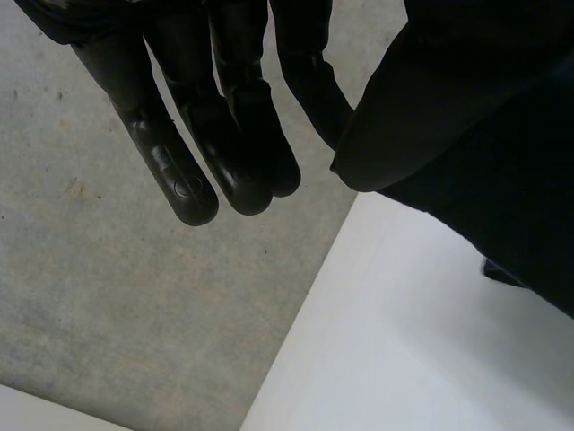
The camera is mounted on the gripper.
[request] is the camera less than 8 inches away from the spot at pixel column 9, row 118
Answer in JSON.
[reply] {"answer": false}
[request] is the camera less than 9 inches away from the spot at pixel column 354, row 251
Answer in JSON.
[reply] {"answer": false}
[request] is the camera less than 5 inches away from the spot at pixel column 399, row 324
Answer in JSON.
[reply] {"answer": false}
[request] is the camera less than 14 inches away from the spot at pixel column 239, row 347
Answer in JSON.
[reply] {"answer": false}
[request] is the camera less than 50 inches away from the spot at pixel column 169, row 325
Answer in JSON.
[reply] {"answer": true}
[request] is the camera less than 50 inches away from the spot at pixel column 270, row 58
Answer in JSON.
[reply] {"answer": true}
